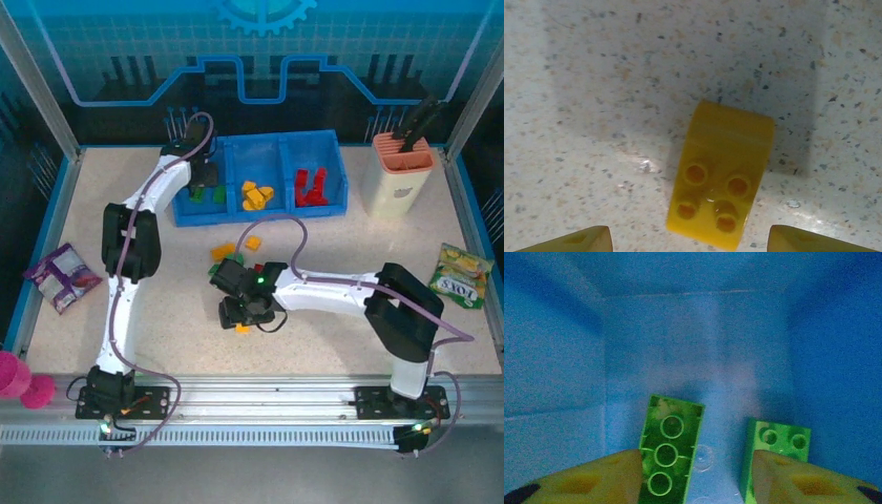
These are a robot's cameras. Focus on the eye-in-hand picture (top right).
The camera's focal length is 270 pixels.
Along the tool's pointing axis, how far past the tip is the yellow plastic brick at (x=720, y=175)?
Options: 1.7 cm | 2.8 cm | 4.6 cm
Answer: 1.7 cm
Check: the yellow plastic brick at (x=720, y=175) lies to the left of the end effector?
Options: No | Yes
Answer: No
